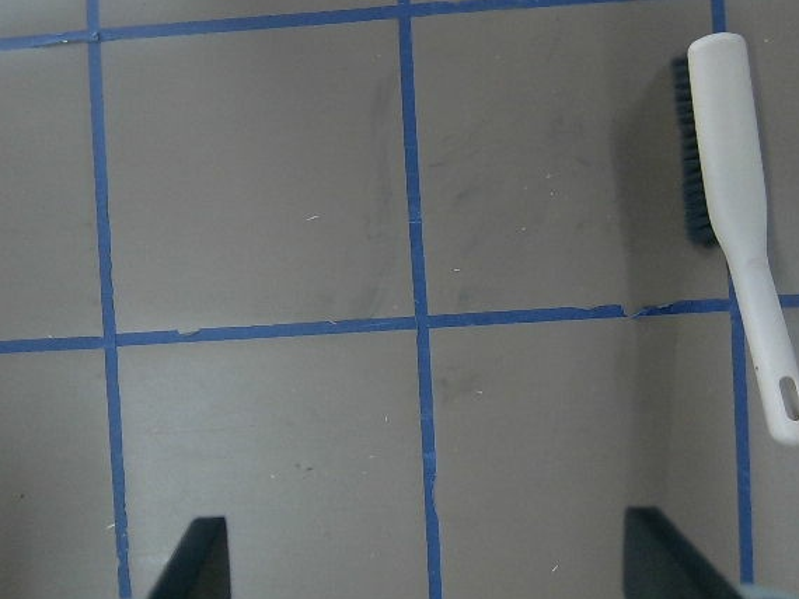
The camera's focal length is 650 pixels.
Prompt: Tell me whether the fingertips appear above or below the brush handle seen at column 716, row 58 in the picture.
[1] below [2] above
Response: 1

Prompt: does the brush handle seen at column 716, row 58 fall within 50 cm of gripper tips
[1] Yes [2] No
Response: 1

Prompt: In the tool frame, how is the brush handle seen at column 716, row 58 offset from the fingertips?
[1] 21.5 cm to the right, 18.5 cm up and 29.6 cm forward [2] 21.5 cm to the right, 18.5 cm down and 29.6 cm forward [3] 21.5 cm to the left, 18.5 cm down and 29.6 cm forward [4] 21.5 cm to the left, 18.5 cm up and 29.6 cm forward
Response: 1

